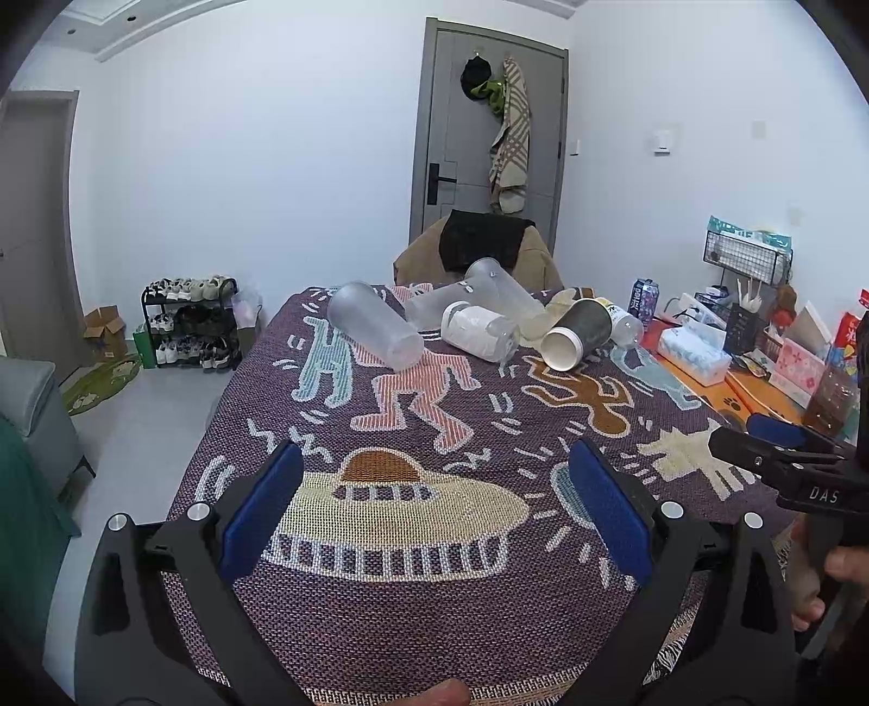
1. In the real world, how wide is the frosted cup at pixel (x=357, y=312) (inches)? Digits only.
2.7
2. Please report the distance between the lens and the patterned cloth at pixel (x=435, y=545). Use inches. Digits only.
8.6
